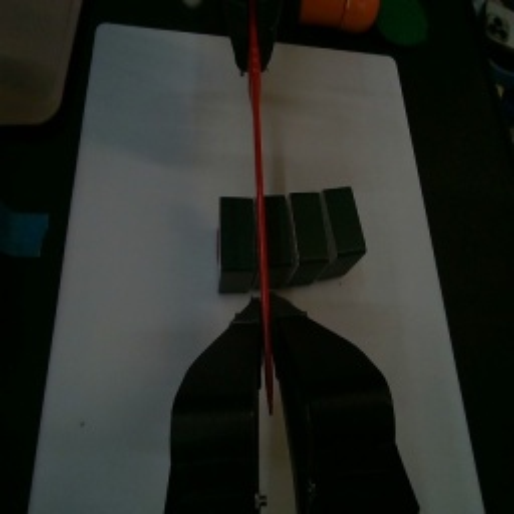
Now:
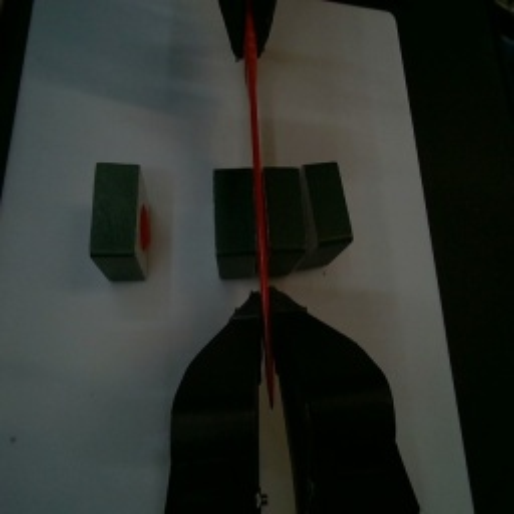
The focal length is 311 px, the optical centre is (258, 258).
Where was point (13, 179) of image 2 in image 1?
[91, 204]
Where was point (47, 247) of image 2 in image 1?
[119, 260]
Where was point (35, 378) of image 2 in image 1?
[111, 368]
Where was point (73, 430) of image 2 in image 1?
[143, 413]
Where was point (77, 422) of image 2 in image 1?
[146, 406]
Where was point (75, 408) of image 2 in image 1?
[144, 395]
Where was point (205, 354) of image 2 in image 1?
on the gripper
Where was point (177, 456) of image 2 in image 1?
on the gripper
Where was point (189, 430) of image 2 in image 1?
on the gripper
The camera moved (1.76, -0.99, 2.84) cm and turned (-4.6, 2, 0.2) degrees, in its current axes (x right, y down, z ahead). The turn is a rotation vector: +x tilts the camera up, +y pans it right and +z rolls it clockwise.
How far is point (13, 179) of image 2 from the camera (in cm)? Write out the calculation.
Same point in image 1: (91, 204)
Lens distortion: small, but non-square pixels can throw off triangulation
Depth by eye ≈ 17.1 cm
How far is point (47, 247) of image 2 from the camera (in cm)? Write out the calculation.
Same point in image 1: (119, 260)
Lens distortion: small
Corrected for the turn = (119, 260) rotated by (4.6, -2, -0.2) degrees = (105, 235)
Shift in x = 105 - 47 = 58 px
Pixels from centre = 105 - 258 = -153 px
Depth = (focal length · move right - pixels from centre · move ahead) / shift = (311 · 1.76 - (-153) · 2.84) / 58 = (547.36 - (-434.52)) / 58 = 981.88 / 58 = 16.9 cm
